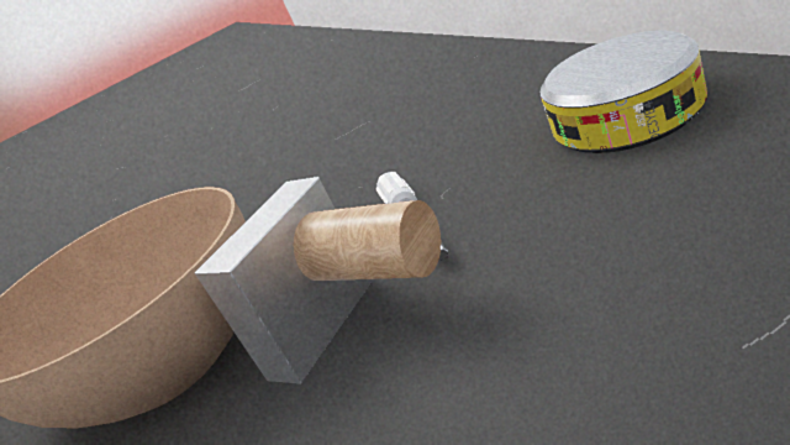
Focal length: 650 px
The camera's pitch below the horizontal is 26°.
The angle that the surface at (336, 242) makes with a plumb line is 38°.
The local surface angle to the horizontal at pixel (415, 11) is 90°.
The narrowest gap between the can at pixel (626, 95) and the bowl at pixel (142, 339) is 18 cm.
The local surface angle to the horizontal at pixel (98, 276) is 71°.
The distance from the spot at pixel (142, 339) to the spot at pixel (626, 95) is 25 cm.
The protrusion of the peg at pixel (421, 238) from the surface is 6 cm.
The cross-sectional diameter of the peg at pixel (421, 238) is 3 cm.
